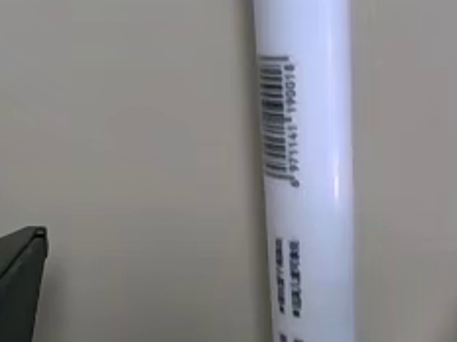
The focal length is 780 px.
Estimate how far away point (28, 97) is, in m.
0.151
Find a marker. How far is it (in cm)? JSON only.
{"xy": [300, 185], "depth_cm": 13.2}
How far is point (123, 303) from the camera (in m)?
0.160
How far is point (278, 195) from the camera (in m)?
0.135
